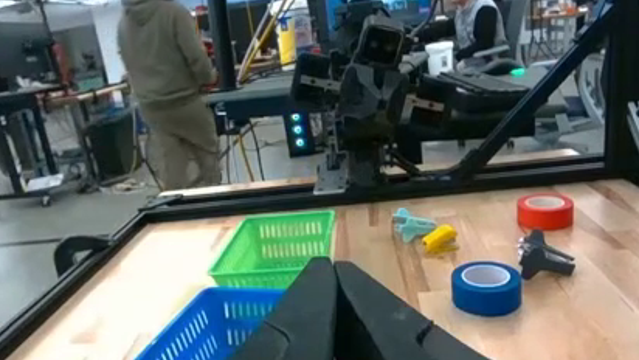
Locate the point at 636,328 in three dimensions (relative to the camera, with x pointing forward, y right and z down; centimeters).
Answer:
(33.3, 20.4, 9.6)

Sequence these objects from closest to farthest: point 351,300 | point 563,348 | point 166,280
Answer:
point 351,300 < point 563,348 < point 166,280

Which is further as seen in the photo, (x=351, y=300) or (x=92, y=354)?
(x=92, y=354)

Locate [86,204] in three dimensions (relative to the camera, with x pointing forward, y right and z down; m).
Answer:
(3.010, -1.446, 0.149)

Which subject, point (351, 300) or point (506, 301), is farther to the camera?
point (506, 301)

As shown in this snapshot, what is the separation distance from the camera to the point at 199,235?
57.2 cm

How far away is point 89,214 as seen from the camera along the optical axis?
283.3 cm

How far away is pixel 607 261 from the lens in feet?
1.332

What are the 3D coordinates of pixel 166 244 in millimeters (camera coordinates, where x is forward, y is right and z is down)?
(562, -175, 74)

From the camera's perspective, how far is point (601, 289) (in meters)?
0.374

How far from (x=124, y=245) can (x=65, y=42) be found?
3.671m

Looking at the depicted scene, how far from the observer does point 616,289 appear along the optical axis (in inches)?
14.63

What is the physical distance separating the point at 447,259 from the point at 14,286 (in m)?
2.348

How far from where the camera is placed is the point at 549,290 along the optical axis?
0.385 m

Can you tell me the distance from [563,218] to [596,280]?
8.6cm

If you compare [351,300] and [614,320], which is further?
[614,320]

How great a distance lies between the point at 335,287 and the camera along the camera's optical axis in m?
0.091

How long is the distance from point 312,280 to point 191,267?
0.435m

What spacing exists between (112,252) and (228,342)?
0.849 ft

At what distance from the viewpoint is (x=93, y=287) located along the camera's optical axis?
49.6cm

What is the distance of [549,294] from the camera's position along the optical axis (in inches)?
14.99

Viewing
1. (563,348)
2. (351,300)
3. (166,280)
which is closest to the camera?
(351,300)

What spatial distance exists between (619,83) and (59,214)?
3.008 metres
